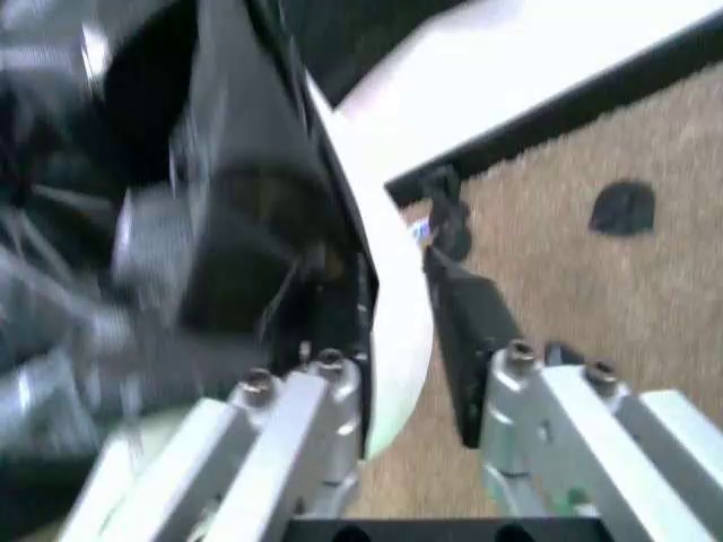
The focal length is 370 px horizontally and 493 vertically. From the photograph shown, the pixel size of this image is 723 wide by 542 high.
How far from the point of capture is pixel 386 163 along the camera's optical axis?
0.593 meters

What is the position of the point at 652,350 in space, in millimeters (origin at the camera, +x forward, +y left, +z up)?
(361, -294, -58)

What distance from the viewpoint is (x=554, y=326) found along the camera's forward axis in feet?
1.401

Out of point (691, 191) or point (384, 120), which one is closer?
point (691, 191)

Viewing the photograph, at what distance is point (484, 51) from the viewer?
454mm

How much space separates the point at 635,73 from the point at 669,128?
0.064m

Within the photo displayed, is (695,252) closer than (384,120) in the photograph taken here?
Yes

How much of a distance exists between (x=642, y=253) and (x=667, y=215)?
4.1 centimetres

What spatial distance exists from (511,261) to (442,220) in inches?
4.85

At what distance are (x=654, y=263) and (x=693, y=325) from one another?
0.198 feet

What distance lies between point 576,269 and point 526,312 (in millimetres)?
68

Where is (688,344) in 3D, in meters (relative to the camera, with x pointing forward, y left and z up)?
(0.346, -0.316, -0.051)

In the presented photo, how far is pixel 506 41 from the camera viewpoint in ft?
1.451

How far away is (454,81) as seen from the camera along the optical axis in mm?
486

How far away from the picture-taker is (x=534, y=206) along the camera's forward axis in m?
0.497

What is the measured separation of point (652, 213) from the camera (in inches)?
15.98

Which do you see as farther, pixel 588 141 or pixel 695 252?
pixel 588 141

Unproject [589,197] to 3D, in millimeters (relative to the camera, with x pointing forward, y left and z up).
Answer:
(456, -291, 72)

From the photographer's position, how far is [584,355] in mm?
395

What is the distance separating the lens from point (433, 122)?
0.533 metres
